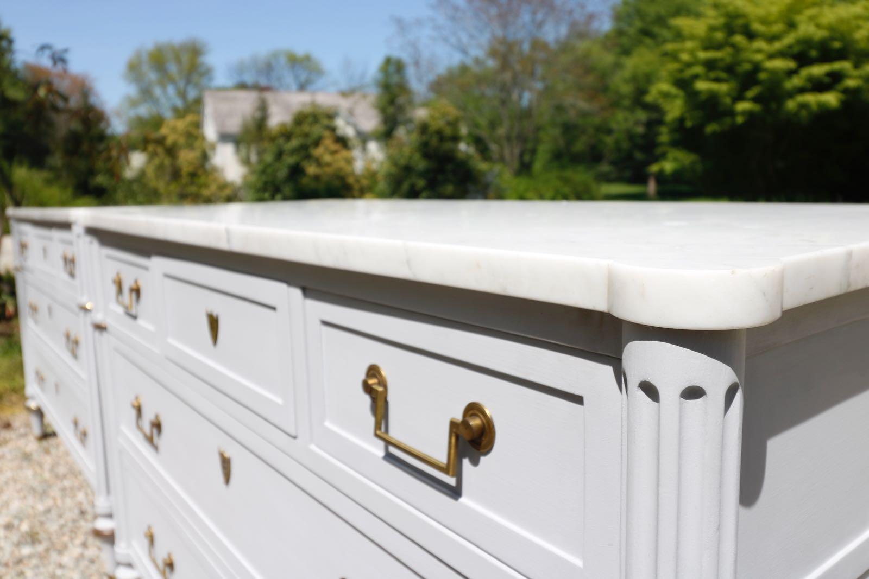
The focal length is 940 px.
<question>Estimate the camera's range to the brass hardware near (463, 428). Report lengths in meters. Leave out the unit.</question>
<answer>0.621</answer>
